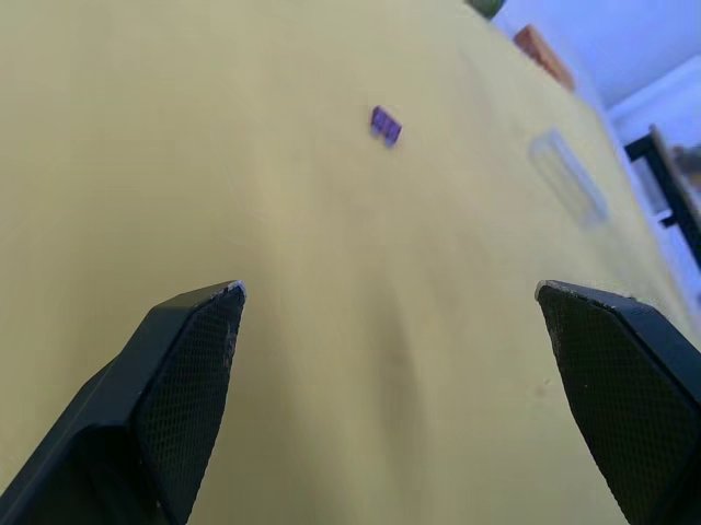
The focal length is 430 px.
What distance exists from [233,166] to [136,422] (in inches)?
4.55

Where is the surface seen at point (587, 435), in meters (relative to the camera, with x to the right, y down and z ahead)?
(0.045, 0.033, 0.080)

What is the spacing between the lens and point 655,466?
63mm

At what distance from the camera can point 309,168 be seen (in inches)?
7.13

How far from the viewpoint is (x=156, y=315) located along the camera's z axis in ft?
0.238

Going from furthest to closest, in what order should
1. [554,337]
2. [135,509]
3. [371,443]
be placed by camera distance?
[371,443]
[554,337]
[135,509]

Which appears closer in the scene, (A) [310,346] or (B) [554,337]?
(B) [554,337]

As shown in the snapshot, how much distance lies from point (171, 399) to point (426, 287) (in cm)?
14.2

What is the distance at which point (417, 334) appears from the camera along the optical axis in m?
0.175

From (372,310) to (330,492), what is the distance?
6.6cm

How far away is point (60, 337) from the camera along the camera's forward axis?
10.1cm

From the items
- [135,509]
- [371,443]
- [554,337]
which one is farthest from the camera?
[371,443]

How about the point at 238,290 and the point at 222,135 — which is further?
the point at 222,135

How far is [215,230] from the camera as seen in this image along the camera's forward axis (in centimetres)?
13.9

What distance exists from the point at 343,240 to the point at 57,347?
102 mm

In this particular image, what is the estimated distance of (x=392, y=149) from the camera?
23.1 cm

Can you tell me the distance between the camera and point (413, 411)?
15.5 centimetres

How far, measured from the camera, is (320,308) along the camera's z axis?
14.9 centimetres

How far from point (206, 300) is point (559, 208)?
357 mm

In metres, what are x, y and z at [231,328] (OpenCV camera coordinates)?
(-0.026, 0.015, 0.094)

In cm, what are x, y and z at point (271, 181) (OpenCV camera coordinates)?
(-3.0, -3.0, 16.4)

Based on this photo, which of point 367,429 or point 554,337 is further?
point 367,429
